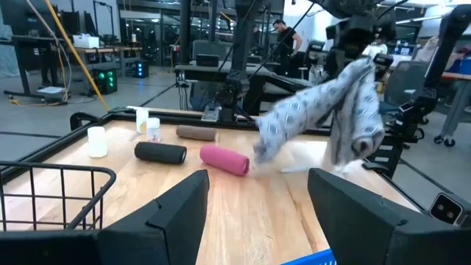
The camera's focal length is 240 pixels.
Q1. Next, the distance between the black roll near x=152, y=152 and the tan roll near x=202, y=133. (Unit: centimetres) Tell me briefly.
A1. Around 17.2 centimeters.

Q2. Before I go further, how long is the pink roll near x=224, y=159, in centimetres? Tell me briefly.
A2. 11.3 centimeters end to end.

Q3. Which object lies further away from the lens, the tan roll near x=202, y=133 or the pink roll near x=224, y=159? Answer in a sentence.
A3. I'd go with the tan roll.

Q4. Let's figure out how wide the pink roll near x=224, y=159 is. (Unit: centimetres) Tell me briefly.
A4. 4.0 centimeters or so.

Q5. How wide does the black roll near x=152, y=152 measure, in centimetres? Tell me briefly.
A5. Something like 4.1 centimeters.

Q6. Could you tell me how long the black roll near x=152, y=152 is in the real world, in centimetres? Answer in a sentence.
A6. That's around 10.9 centimeters.

